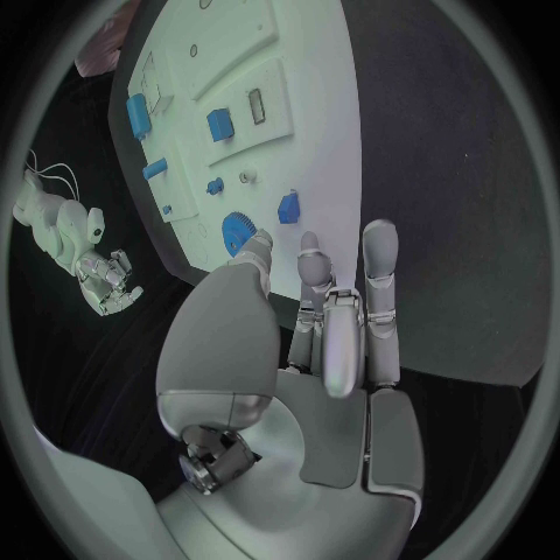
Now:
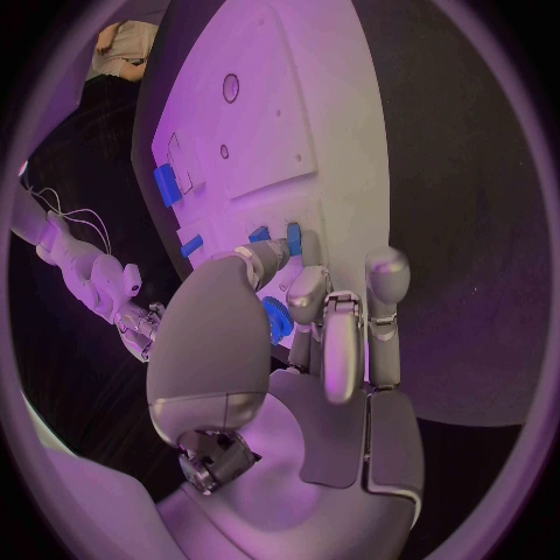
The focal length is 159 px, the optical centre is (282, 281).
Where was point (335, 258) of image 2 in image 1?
[300, 122]
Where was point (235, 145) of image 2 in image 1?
[204, 40]
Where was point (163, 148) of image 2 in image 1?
[139, 79]
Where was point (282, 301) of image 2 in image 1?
[246, 211]
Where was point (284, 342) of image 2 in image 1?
hidden
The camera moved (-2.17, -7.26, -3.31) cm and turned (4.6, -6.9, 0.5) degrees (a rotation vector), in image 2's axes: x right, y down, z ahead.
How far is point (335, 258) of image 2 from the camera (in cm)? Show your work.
In image 1: (300, 122)
Lens distortion: small
Corrected for the turn = (300, 122) rotated by (-4.6, 6.9, -0.5) degrees = (316, 143)
Parallax in y = 143 - 258 = -115 px
Pixels from centre = 143 - 281 = -138 px
Depth = (focal length * move down - pixels from centre * move ahead) / parallax = (159 * (-7.26) - (-138) * (-3.31)) / (-115) = (-1154.34 - 456.78) / (-115) = -1611.12 / (-115) = 14.0 cm
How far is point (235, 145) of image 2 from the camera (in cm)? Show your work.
In image 1: (204, 40)
Lens distortion: too large to triangulate
Depth: about 12.3 cm
